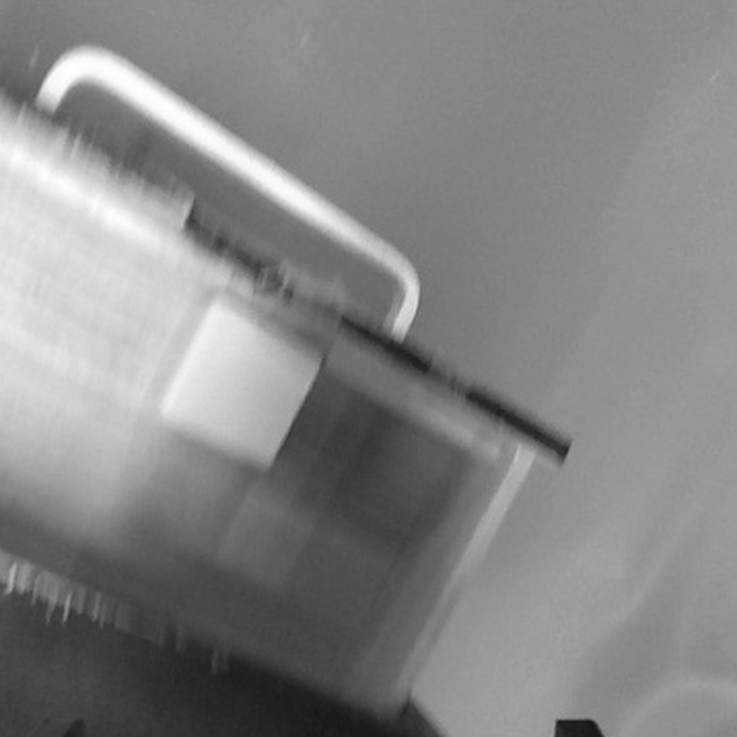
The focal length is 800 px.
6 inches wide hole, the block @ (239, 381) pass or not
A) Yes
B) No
A
